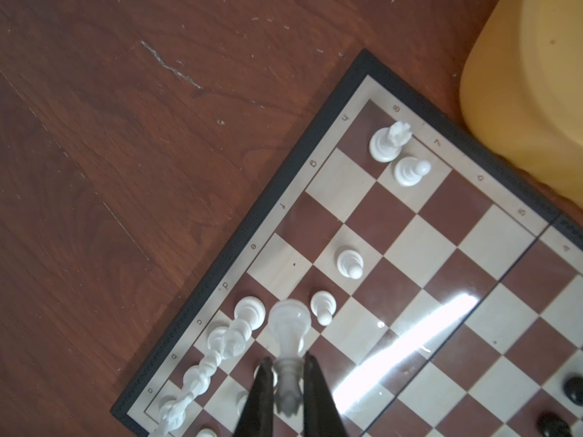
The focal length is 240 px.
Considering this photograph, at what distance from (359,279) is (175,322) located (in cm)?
13.2

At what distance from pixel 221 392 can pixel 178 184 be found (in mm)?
144

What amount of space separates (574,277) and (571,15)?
14.8 cm

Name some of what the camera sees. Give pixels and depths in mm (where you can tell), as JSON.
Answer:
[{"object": "pawn", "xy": [322, 306], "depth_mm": 158}, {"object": "rook", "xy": [387, 142]}]

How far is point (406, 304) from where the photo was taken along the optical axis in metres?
0.16

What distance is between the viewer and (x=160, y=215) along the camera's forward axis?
185mm

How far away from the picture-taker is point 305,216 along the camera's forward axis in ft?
0.53

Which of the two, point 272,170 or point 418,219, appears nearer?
point 418,219

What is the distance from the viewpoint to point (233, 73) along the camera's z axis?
6.92 inches

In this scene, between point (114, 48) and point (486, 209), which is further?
point (114, 48)

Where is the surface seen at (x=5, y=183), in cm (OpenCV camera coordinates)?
(-22.7, -2.6, 19.4)

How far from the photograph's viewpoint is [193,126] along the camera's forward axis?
18.0 cm

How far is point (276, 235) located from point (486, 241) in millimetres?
132

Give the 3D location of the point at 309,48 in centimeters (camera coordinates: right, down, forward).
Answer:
(1.2, -10.7, 17.1)

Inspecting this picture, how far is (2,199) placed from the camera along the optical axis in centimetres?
19.5

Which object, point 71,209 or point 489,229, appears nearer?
point 489,229

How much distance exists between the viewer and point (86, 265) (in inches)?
7.55

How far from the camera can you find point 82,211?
0.622 feet
